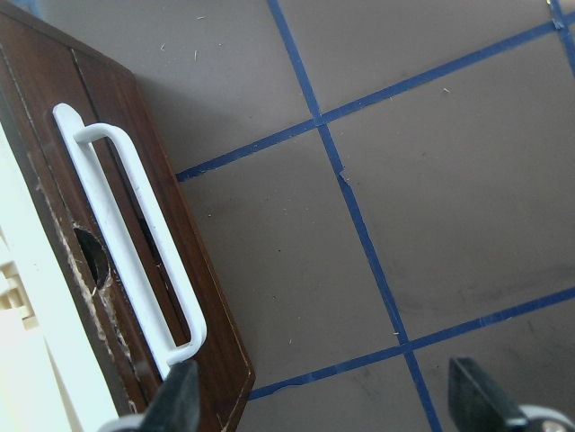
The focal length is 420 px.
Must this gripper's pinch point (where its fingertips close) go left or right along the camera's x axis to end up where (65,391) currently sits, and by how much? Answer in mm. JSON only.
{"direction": "left", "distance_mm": 121}

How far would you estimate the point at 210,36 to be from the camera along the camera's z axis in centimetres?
41.7

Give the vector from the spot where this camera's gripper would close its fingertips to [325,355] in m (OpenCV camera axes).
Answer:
(0.025, 0.082, 0.266)

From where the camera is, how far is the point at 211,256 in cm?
43.3

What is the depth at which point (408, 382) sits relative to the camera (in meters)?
0.42

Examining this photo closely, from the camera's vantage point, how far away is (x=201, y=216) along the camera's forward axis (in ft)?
1.42

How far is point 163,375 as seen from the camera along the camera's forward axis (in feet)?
0.88

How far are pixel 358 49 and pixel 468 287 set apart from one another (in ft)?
0.83

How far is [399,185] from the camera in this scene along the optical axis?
15.95 inches

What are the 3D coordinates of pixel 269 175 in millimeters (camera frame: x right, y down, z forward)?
(-20, -43, 420)

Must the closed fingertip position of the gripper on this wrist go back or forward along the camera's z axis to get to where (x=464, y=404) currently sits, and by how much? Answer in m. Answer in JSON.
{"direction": "back", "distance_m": 0.029}

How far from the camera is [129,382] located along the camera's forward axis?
237 mm

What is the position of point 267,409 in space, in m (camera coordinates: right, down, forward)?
(-0.023, 0.201, 0.438)

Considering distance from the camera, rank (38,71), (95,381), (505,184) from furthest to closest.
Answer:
1. (505,184)
2. (38,71)
3. (95,381)

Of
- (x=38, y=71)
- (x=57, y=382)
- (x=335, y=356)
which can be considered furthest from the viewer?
(x=335, y=356)

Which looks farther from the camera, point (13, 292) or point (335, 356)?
point (335, 356)

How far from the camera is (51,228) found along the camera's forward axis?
230 mm

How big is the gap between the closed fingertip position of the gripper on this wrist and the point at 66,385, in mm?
129

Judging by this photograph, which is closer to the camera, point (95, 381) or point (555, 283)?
point (95, 381)

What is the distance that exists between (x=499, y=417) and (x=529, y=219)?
335 mm

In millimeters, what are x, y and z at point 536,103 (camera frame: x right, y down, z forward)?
(230, -106, 385)

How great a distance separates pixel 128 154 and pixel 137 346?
0.12 m

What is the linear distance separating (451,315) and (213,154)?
0.29m

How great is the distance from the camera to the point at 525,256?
39.6cm

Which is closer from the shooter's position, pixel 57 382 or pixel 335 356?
pixel 57 382

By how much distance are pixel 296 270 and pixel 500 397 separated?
0.31 meters

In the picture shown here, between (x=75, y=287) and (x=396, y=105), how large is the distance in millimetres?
315
